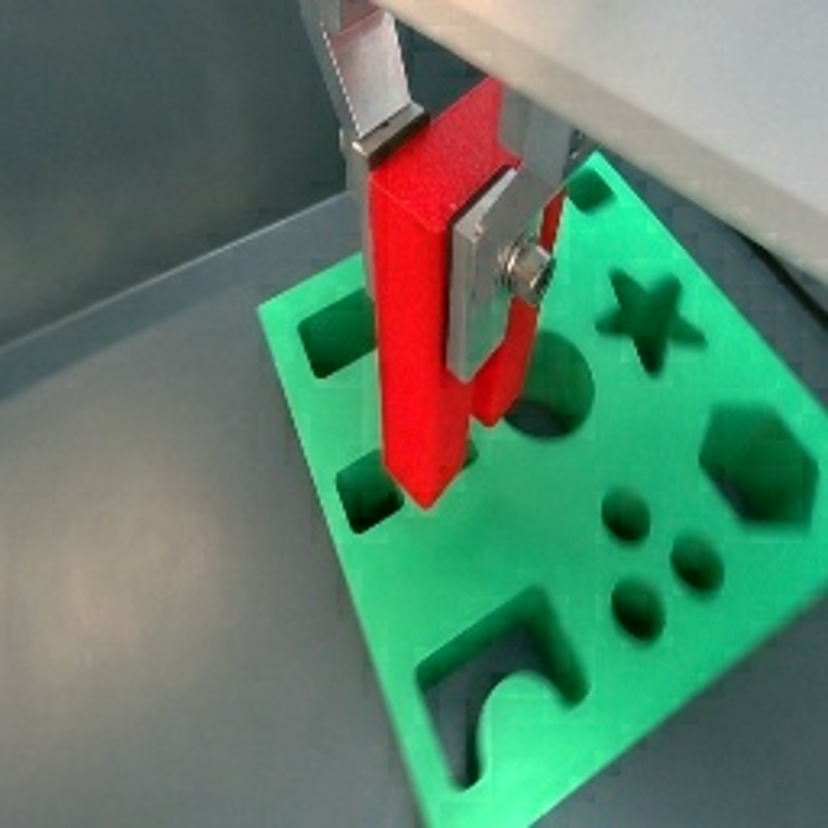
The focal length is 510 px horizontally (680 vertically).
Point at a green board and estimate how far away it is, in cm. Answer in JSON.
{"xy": [651, 506], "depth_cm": 22.6}
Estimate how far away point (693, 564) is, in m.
0.229
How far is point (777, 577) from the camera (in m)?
0.210
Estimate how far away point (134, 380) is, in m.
0.335
